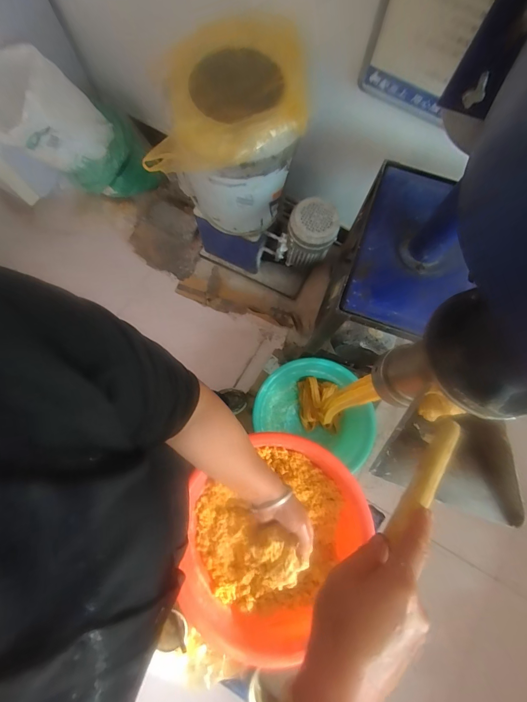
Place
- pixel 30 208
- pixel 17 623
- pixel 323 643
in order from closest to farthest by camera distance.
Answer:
pixel 17 623 < pixel 323 643 < pixel 30 208

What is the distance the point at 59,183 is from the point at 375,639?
1.85 m

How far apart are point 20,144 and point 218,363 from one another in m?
1.12

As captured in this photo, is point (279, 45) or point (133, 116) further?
point (133, 116)

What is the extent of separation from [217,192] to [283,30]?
15.07 inches

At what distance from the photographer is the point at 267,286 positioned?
5.027ft

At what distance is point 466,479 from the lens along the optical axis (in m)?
0.37

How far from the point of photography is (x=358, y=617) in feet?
0.76

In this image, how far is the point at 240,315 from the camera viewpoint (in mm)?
1527

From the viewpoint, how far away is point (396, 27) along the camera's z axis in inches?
26.45

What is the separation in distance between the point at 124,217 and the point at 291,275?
2.946ft

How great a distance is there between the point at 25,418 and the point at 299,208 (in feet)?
3.75

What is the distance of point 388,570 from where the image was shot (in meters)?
0.25

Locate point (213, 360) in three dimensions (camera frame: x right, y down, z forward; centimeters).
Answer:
(-23.2, 4.1, 150.4)

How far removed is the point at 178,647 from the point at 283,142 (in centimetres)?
115.0

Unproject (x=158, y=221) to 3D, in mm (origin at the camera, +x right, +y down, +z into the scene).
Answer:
(-536, -663, 1639)

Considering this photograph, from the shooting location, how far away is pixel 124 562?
214 millimetres

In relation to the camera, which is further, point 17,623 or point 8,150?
point 8,150

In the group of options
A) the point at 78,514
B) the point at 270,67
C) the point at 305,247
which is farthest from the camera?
the point at 305,247

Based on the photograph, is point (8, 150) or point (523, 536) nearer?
point (8, 150)

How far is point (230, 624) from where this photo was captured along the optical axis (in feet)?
2.37

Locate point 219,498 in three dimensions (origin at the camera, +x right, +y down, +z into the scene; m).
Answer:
(-0.108, 0.355, 0.794)

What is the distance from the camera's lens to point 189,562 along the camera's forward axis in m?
0.75
